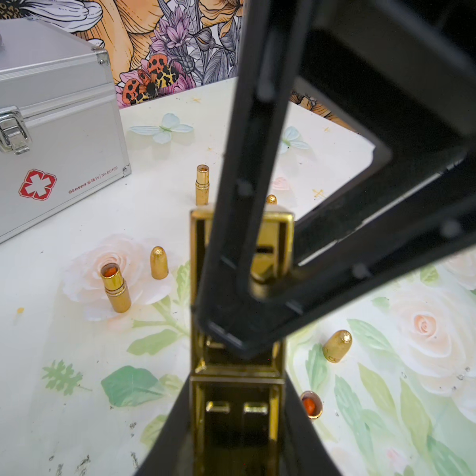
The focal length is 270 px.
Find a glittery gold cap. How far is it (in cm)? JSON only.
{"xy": [158, 260], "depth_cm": 29.6}
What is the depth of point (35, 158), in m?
0.303
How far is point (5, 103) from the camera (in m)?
0.258
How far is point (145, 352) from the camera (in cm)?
25.8
